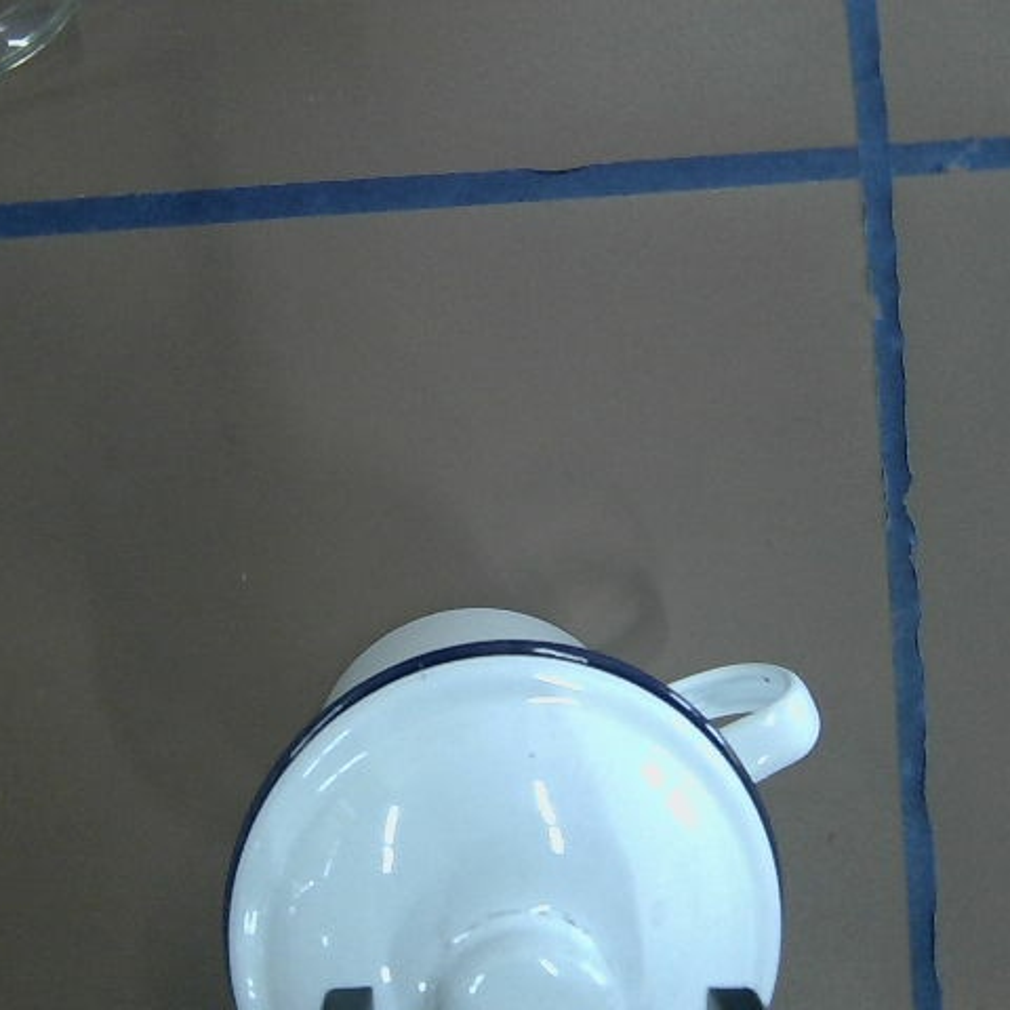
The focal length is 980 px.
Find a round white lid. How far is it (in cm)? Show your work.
Location: (514, 823)
Endpoints: (251, 809), (762, 809)
Apparent span = 762 − 251 = 511 px
Physical span ≈ 9.2 cm
Distance from the camera = focal length × physical span ÷ apparent span = 980 × 9.2 ÷ 511 = 17.6 cm
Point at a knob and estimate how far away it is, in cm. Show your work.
Location: (524, 958)
Endpoints: (451, 960), (602, 960)
Apparent span = 602 − 451 = 151 px
Physical span ≈ 2.5 cm
Distance from the camera = focal length × physical span ÷ apparent span = 980 × 2.5 ÷ 151 = 16.2 cm
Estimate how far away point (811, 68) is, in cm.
28.9
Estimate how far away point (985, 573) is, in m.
0.30
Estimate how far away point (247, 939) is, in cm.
17.1
